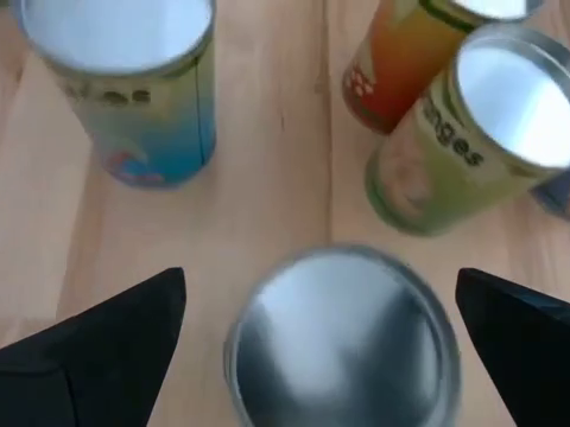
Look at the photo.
distance from fingertips to the newly set can @ x=420, y=29 ... 135 mm.
